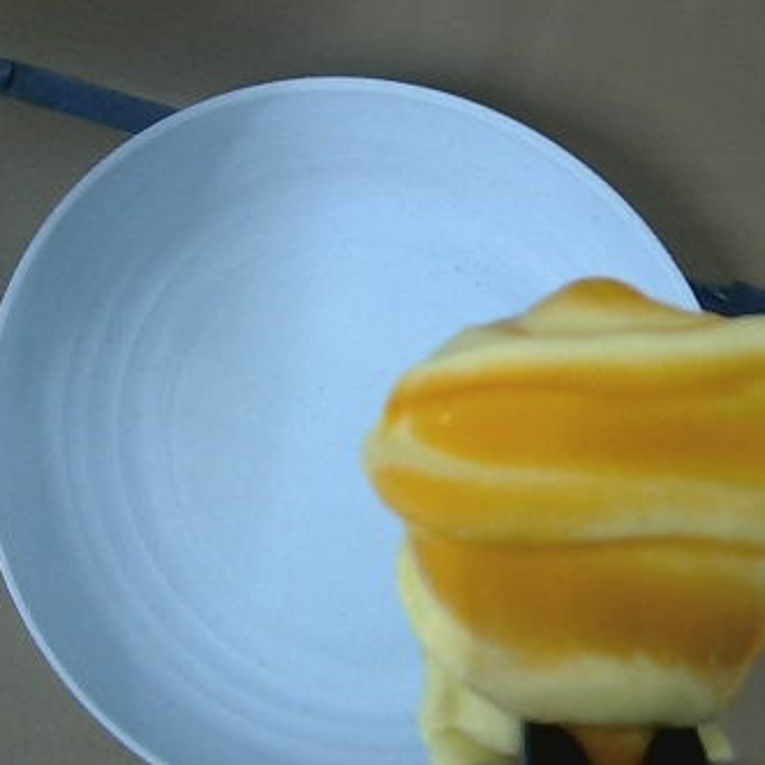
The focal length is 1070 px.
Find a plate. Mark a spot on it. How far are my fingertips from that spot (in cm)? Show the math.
Where the fingertips would meet: pixel (599, 725), depth: about 16.0 cm
Plate: pixel (218, 308), depth: about 29.5 cm
Ahead = object depth - fingertip depth = 29.5 - 16.0 = 13.5 cm
Right of the fingertips: about -9.6 cm
Down from the fingertips: about -6.4 cm
Total distance = sqrt(ahead^2 + right^2 + down^2) = sqrt(13.5^2 + (-9.6)^2 + (-6.4)^2) = 17.8 cm
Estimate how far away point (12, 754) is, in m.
0.328
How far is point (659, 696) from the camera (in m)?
0.122
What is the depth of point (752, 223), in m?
0.281
